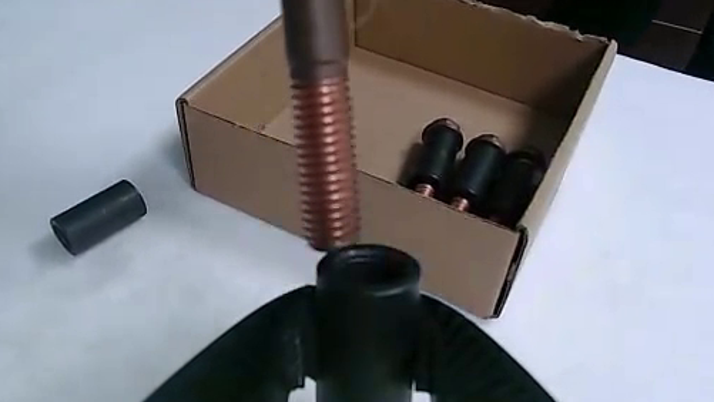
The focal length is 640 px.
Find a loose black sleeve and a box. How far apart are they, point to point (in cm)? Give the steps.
Loose black sleeve: at (99, 215), depth ≈ 26.7 cm
Box: at (409, 234), depth ≈ 25.5 cm
Difference in the image plane ≈ 12.8 cm
Depth difference = 26.7 - 25.5 = 1.2 cm
Total distance = √(difference in the image plane² + depth difference²) = √(12.8² + 1.2²) = 12.9 cm
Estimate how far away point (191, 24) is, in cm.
39.9
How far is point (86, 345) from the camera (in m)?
0.23
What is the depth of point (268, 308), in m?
0.13
